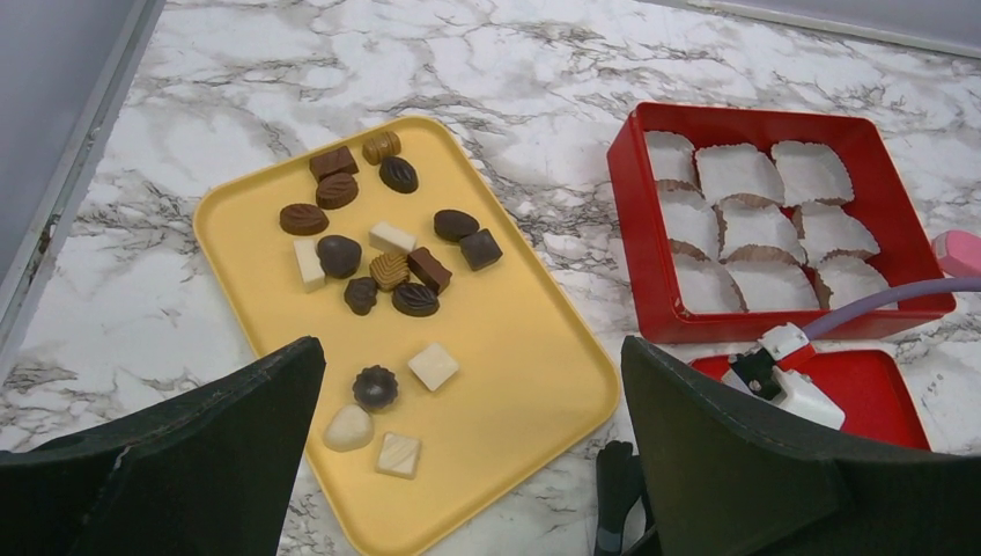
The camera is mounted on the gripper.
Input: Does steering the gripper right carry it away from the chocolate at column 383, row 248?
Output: yes
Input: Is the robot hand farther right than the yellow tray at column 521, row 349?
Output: no
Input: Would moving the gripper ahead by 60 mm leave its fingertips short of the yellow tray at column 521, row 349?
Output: yes
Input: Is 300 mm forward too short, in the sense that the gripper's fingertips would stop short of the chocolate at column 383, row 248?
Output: no
